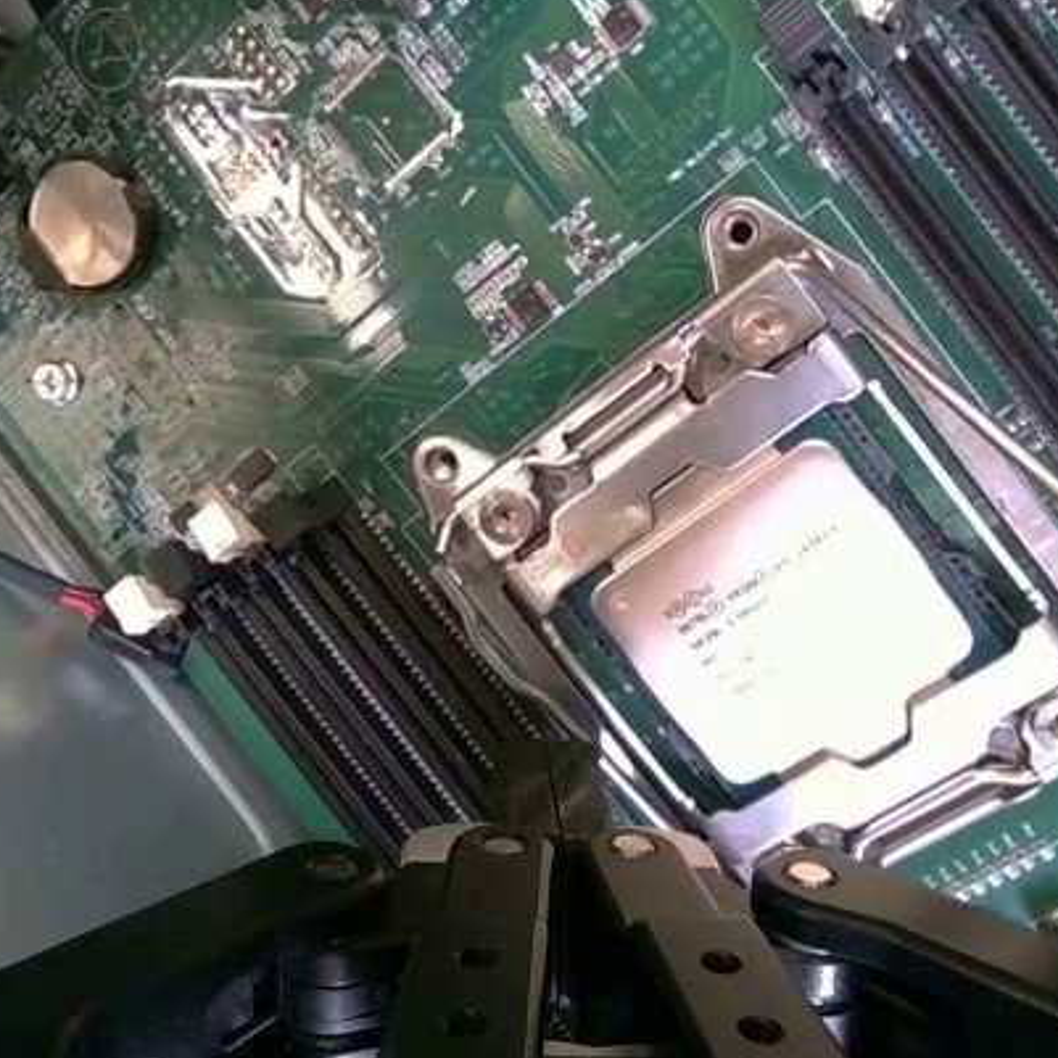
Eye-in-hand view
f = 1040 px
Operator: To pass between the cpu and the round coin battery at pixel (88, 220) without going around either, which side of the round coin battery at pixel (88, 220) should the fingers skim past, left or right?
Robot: right
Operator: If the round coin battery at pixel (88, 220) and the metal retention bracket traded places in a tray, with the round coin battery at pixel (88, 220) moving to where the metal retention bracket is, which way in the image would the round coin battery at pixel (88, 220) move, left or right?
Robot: right
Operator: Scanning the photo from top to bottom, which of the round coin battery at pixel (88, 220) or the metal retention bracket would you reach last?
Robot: the metal retention bracket
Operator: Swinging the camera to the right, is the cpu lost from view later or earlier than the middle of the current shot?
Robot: later
